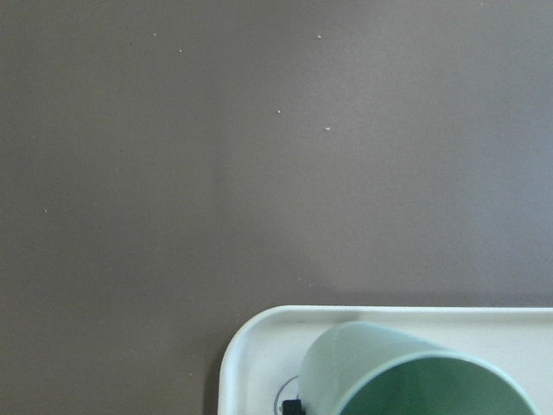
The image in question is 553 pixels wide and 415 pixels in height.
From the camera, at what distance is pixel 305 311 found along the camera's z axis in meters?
0.21

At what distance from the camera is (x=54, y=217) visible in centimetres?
20.6

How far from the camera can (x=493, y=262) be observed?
0.826ft

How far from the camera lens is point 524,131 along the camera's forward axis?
0.27 m

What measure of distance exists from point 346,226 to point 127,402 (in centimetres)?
14.8

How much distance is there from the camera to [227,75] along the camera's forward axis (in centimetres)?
23.9

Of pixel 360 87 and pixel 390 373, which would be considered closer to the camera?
pixel 390 373

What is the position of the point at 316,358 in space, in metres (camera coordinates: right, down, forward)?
(0.021, 0.077, 0.208)

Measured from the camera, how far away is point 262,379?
0.21 metres

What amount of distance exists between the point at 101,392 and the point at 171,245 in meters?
0.08

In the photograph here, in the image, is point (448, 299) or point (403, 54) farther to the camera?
point (403, 54)

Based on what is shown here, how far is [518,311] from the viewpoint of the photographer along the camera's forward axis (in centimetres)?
24.0

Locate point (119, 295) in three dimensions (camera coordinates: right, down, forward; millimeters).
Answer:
(-80, 44, 206)

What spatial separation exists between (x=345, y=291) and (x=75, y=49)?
0.20 meters

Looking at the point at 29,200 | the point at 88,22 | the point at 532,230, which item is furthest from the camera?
the point at 532,230

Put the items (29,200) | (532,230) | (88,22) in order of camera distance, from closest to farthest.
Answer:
(29,200)
(88,22)
(532,230)

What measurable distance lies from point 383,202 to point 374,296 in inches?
2.21

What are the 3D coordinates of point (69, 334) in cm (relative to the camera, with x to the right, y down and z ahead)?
(-10.2, 6.1, 19.8)

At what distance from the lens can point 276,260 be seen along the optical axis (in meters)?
0.23

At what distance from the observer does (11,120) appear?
210mm

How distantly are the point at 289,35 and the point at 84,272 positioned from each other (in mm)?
183

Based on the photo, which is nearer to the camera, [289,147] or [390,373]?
[390,373]

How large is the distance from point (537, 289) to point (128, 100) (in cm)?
27.4
